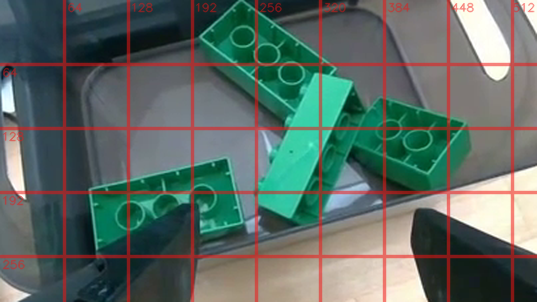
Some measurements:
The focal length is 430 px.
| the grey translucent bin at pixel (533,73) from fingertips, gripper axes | right 8.5 centimetres, then up 3.1 centimetres, then forward 6.0 centimetres |
